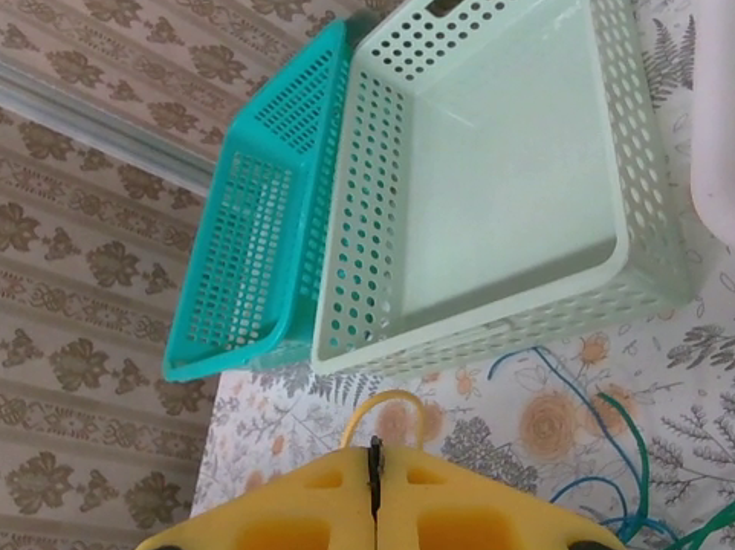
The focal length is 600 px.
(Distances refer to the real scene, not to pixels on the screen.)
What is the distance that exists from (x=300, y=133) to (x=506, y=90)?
319 millimetres

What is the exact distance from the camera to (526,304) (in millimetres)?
304

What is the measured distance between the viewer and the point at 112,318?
0.795m

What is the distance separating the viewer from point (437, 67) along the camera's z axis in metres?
0.581

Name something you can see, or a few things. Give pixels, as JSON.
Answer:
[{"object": "yellow cable", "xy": [399, 394]}]

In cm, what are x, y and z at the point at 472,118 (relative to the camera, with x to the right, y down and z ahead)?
(9.4, -14.0, 52.7)

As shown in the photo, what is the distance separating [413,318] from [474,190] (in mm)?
118

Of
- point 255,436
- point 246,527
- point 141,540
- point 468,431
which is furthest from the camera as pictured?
point 141,540

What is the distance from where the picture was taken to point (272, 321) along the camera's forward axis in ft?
2.291

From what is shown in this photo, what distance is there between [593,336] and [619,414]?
0.163 feet

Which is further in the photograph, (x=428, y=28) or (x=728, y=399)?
(x=428, y=28)

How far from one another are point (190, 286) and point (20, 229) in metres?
0.262

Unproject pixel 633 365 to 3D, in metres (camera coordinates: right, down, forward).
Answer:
(0.149, 0.051, 0.335)

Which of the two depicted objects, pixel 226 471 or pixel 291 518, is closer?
pixel 291 518

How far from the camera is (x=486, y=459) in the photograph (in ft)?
1.296

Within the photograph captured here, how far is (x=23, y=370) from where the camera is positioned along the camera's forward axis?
28.17 inches

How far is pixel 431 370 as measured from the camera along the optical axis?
1.489ft

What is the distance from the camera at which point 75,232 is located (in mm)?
793
